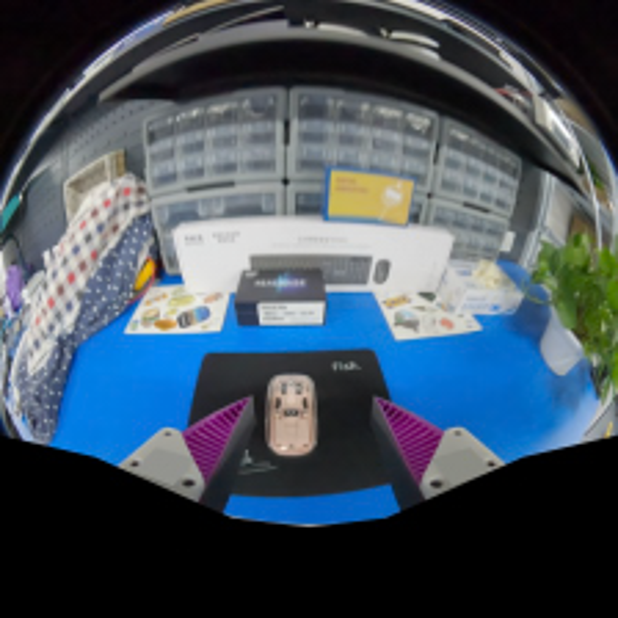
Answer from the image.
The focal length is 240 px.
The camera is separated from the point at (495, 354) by 13.7 inches.
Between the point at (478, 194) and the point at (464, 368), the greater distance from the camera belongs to the point at (478, 194).
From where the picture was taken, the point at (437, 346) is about 14.6 inches away.
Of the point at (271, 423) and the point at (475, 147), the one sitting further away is the point at (475, 147).
